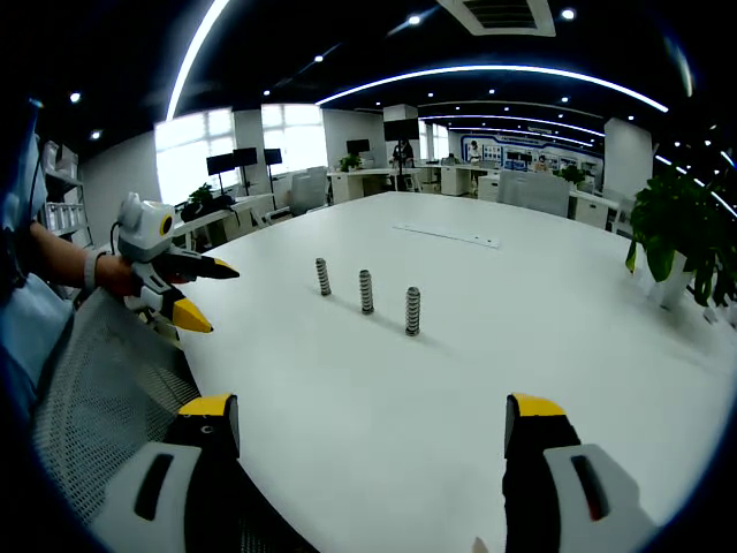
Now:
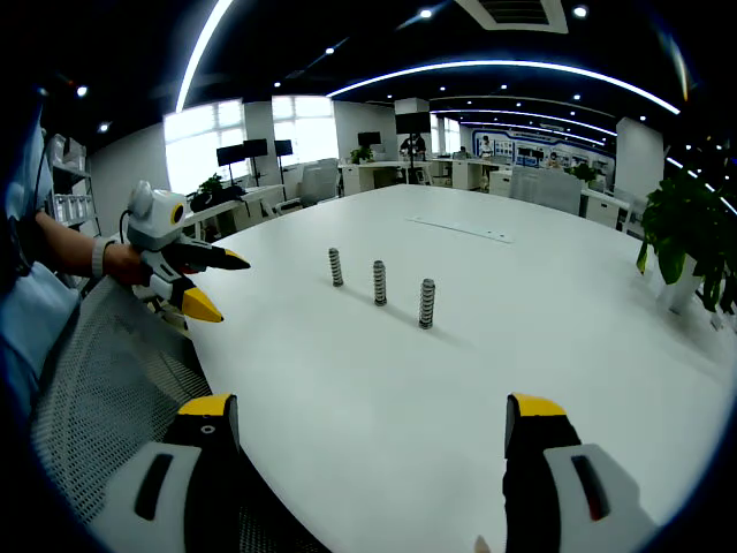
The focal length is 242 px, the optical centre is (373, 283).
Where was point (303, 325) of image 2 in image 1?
[292, 335]
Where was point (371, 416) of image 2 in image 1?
[361, 423]
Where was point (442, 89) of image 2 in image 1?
[430, 95]
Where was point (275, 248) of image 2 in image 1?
[265, 258]
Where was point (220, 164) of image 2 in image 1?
[210, 173]
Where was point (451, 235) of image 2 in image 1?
[439, 242]
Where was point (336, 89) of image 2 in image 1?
[325, 97]
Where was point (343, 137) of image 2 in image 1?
[332, 145]
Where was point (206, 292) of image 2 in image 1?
[196, 302]
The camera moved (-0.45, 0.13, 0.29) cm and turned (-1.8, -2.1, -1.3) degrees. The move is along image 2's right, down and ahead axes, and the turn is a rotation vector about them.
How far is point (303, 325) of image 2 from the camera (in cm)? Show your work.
Same point in image 1: (292, 335)
Lens distortion: small
Without the rotation = (292, 335) rotated by (1.8, 2.1, 1.3) degrees = (301, 325)
Parallax in x = 301 - 303 = -2 px, too small to triangulate
Estimated depth ≈ 29.2 cm
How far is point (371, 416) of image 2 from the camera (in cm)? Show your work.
Same point in image 1: (361, 423)
Lens distortion: too large to triangulate
Estimated depth ≈ 18.1 cm
